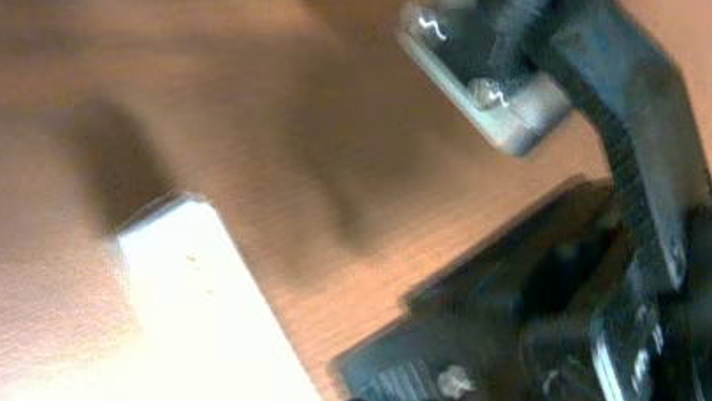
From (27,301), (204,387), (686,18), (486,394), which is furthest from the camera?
(686,18)

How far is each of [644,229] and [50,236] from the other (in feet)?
0.593

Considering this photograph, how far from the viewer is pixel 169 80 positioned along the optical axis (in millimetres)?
220

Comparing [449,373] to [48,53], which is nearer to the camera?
[449,373]

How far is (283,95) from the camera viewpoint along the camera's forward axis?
24.2cm

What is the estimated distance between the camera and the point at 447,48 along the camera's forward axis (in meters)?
0.120

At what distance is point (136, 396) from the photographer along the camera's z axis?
0.664 feet

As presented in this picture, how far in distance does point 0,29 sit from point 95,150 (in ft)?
0.155

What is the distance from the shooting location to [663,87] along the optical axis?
0.122m

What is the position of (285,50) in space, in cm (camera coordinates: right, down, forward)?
(-2.9, -6.3, 24.5)

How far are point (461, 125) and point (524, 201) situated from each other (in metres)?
0.057

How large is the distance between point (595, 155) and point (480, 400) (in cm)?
26.1

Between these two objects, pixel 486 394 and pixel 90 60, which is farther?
pixel 90 60

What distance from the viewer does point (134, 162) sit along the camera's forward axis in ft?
0.692

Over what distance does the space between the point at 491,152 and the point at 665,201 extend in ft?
0.621

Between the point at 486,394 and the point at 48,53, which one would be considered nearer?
the point at 486,394

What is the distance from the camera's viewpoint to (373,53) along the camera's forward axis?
0.267 meters

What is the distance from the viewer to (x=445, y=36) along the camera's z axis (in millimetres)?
119

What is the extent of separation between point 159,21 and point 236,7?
1.25 inches

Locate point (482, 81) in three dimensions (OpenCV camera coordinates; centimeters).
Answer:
(2.6, -2.4, 11.7)

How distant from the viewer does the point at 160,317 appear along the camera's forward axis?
210mm

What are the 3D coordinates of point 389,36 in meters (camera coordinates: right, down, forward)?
(0.016, -0.077, 0.272)

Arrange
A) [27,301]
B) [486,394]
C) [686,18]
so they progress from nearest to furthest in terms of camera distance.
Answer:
[486,394], [27,301], [686,18]
